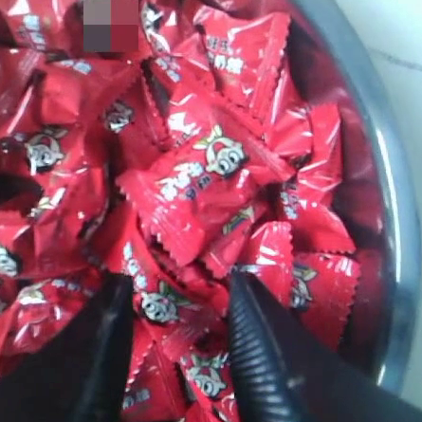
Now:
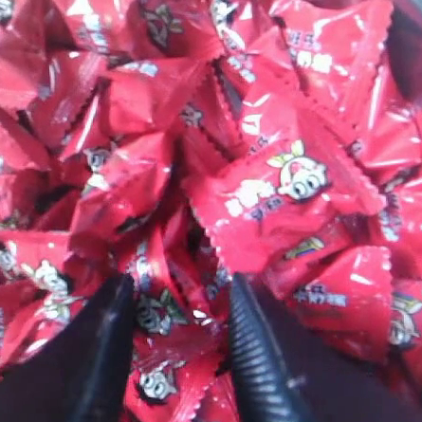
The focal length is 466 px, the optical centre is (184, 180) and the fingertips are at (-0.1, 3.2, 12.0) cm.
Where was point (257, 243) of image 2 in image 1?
[194, 222]
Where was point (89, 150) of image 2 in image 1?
[27, 142]
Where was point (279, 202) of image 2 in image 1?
[208, 179]
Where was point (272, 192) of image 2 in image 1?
[201, 170]
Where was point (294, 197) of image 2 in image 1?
[220, 173]
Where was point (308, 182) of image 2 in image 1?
[230, 158]
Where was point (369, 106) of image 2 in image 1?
[272, 104]
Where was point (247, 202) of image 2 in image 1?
[180, 184]
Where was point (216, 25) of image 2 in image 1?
[145, 29]
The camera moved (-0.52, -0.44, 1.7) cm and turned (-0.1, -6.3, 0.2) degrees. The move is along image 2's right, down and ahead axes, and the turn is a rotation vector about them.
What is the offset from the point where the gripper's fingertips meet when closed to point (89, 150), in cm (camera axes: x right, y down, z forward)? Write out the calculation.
Same point in image 1: (27, 142)
Lens distortion: small
Without the rotation = (27, 142) rotated by (0.1, 6.3, -0.2) degrees = (82, 143)
Shift in x = 82 − 89 = -7 px, too small to triangulate
Estimated depth ≈ 13.8 cm
Right of the camera = (x − centre x) × depth / focal length = (89 − 184) × 13.8 / 466 = -2.8 cm
Down from the camera = (y − centre y) × depth / focal length = (150 − 180) × 13.8 / 466 = -0.9 cm
Offset = (right, down, depth) − fingertips = (-2.8, -0.9, 13.8) − (-0.1, 3.2, 12.0) = (-2.7, -4.1, 1.8) cm
Between the fingers? no
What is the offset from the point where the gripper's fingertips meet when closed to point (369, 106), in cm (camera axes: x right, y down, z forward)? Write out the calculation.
Same point in image 1: (272, 104)
Lens distortion: small
Without the rotation = (272, 104) rotated by (0.1, 6.3, -0.2) degrees = (326, 101)
Shift in x = 326 − 369 = -43 px
Pixels from centre = 326 − 184 = 142 px
Depth = (focal length × move right − pixels from centre × move ahead) / shift = (466 × (-0.52) − 142 × 1.7) / (-43) = (-242.32 − 241.4) / (-43) = -483.72 / (-43) = 11.2 cm
Right of the camera = (x − centre x) × depth / focal length = (369 − 184) × 11.2 / 466 = 4.4 cm
Down from the camera = (y − centre y) × depth / focal length = (106 − 180) × 11.2 / 466 = -1.8 cm
Offset = (right, down, depth) − fingertips = (4.4, -1.8, 11.2) − (-0.1, 3.2, 12.0) = (4.5, -5.0, -0.8) cm
Between the fingers? no
